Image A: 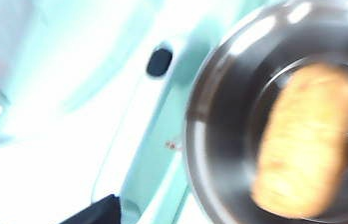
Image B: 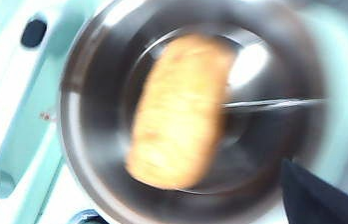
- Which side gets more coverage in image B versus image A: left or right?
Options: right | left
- right
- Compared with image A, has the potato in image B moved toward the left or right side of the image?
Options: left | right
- left
